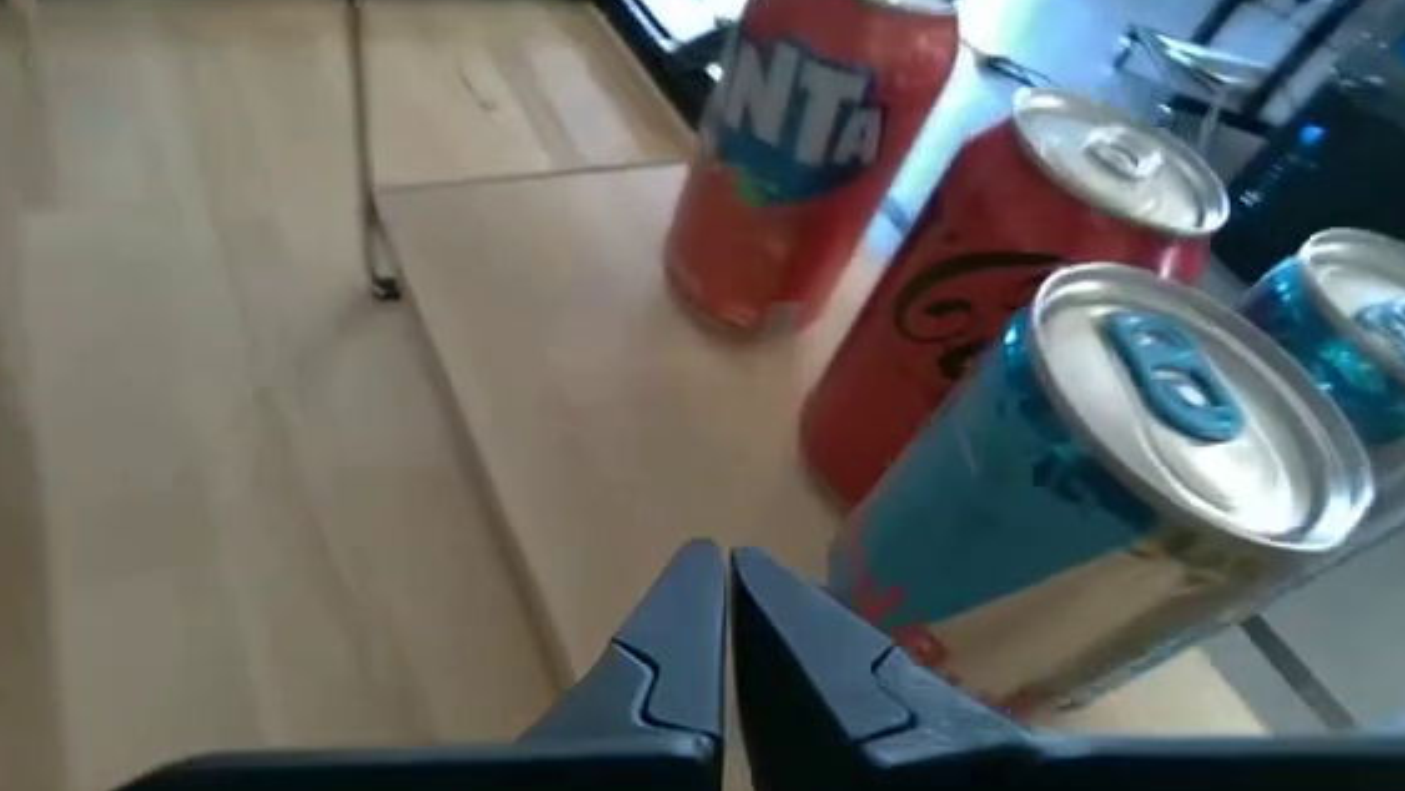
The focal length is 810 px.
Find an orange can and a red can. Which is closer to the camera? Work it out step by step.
Orange can: at (814, 148), depth ≈ 23.3 cm
Red can: at (1001, 265), depth ≈ 18.5 cm
Compare the depths: 18.5 < 23.3
Closer to the camera: red can
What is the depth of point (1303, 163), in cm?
228.0
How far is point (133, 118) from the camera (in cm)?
35.5
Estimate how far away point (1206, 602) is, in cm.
11.2
